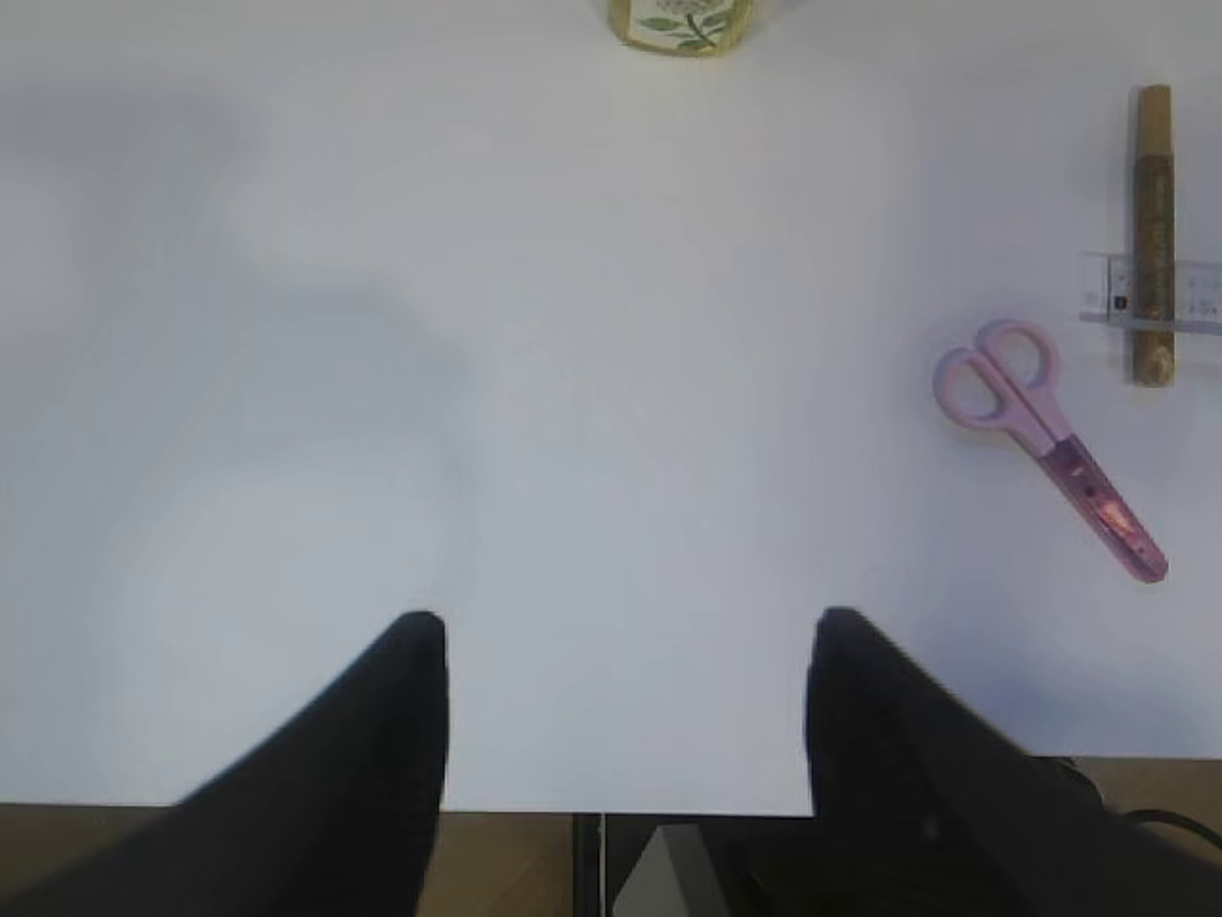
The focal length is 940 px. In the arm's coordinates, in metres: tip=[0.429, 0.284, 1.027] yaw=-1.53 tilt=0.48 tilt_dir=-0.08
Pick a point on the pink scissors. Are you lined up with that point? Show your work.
Pink scissors: pixel (1053, 438)
Going straight down, the gripper lands at: (579, 578)
Error right in the picture ~ 0.197 m
Error up in the picture ~ 0.059 m
Picture right, in the arm's axes = (cos(yaw), sin(yaw)) = (cos(-1.53), sin(-1.53)) = (0.041, -0.999)
Picture up, in the arm's axes = (-sin(yaw), cos(yaw)) = (0.999, 0.041)
Move = error right * picture right + error up * picture up = 0.197 * (0.041, -0.999) + 0.059 * (0.999, 0.041) = (0.067, -0.194) m
Target = tip + move = (0.429, 0.284) + (0.067, -0.194) = (0.496, 0.090) m
Length of the move = sqrt(0.067**2 + (-0.194)**2) = 0.205 m
Lined up (within 0.02 m)? 0.205 >= 0.02, so no
